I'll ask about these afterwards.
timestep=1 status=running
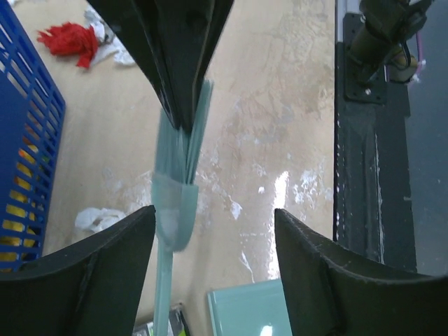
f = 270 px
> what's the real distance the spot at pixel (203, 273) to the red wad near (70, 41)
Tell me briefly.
40.7 cm
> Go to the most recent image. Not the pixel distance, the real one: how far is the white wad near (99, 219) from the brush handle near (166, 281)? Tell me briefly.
About 21.4 cm apart.
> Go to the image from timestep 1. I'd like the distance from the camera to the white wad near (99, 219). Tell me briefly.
Its depth is about 34.8 cm.
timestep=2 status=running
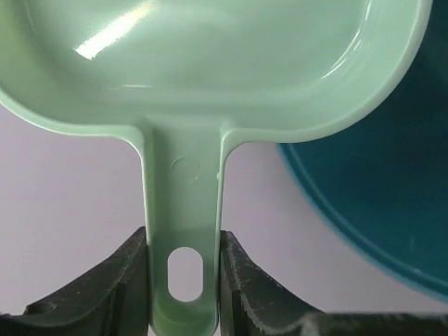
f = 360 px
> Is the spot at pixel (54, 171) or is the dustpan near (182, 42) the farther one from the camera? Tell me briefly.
The farther one is the spot at pixel (54, 171).
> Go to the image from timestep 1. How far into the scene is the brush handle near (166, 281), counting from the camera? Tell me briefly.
I'd estimate 17.5 cm.
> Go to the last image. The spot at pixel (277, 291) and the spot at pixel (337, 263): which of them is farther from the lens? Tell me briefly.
Looks like the spot at pixel (337, 263).
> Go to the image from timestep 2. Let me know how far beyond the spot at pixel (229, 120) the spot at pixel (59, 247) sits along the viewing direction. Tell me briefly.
The gap is 22.3 cm.
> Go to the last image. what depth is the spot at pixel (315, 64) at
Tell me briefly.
It's about 13.4 cm away.
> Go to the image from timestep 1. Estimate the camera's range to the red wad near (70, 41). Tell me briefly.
It's about 42.7 cm away.
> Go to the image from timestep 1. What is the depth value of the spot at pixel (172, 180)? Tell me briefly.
The spot at pixel (172, 180) sits about 17.0 cm away.
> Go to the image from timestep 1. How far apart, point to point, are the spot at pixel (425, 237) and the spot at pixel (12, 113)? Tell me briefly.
Somewhere around 53.7 cm.
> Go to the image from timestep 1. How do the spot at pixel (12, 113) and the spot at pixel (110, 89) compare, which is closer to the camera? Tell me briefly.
The spot at pixel (12, 113), by the look of it.
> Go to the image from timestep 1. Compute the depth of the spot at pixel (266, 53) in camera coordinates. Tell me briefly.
Approximately 48.7 cm.
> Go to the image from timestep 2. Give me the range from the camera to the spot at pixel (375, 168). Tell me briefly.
That's 29.3 cm.
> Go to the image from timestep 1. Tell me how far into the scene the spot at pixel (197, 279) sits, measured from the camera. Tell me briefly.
I'd say 35.0 cm.
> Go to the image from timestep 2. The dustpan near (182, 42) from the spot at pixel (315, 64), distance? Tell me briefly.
Just about 4.9 cm.
